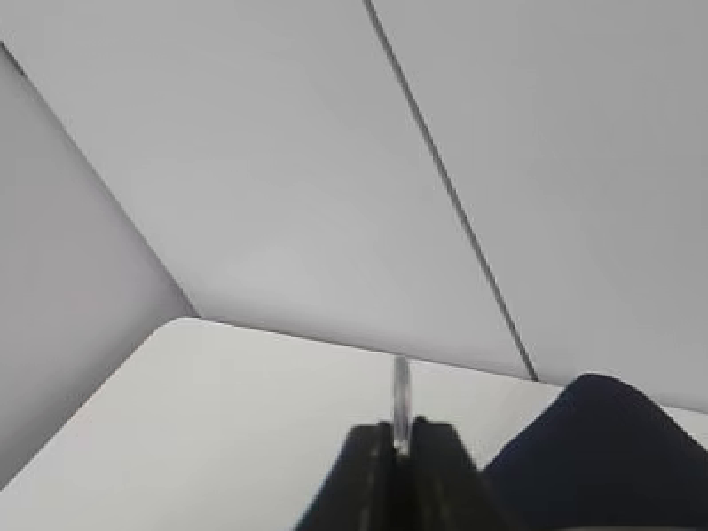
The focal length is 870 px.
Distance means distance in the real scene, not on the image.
How far is it from point (492, 368) over to point (247, 244)? No need to be exact. 22 centimetres
How far from the camera would you say point (247, 244) is? No need to be exact. 68 centimetres
Along the viewing direction, how far away is point (495, 412)? No need to be exact. 55 centimetres
What distance separates point (517, 171) from the camera? No need to be exact. 44 centimetres
In this picture, how far from the camera is point (611, 354)? No need to be exact. 50 centimetres
Depth reading at point (646, 48)? No need to be exact. 35 centimetres
How far into the scene is point (98, 480), counting from the camera? No need to be exact. 70 centimetres
How far is point (492, 368) from where the picture was taken? No need to be exact. 59 centimetres
